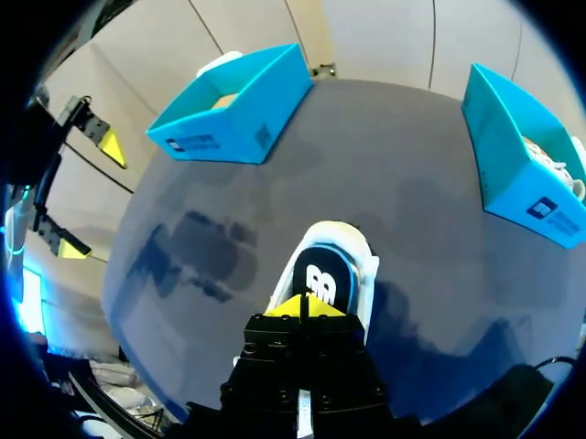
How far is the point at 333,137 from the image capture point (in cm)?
33.3

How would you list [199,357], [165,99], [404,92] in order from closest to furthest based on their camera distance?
[199,357] < [404,92] < [165,99]

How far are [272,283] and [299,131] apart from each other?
0.966 feet

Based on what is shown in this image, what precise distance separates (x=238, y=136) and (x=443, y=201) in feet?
1.136

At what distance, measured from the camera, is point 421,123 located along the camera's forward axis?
0.984ft

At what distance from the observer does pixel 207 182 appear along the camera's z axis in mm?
382

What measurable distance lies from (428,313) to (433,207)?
152mm

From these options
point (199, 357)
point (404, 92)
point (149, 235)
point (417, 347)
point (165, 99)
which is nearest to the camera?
point (417, 347)

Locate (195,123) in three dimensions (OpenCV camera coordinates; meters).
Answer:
(-0.199, -0.185, 0.271)

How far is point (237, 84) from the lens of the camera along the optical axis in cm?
47.6

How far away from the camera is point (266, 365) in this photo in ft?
0.189

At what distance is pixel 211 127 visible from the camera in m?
0.276

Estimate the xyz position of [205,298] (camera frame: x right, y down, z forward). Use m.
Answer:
(-0.171, 0.126, 0.281)

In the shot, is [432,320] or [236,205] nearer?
[432,320]

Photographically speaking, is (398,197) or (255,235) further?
(255,235)

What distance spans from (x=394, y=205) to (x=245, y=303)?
262 millimetres

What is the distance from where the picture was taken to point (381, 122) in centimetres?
32.2

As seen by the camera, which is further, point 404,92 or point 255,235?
point 404,92

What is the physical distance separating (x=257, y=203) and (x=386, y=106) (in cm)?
34.2

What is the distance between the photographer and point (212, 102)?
0.524 metres

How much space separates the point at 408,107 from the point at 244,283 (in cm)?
47.7

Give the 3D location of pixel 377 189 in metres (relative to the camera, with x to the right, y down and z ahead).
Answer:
(0.109, -0.053, 0.274)

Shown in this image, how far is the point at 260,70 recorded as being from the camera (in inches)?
16.07
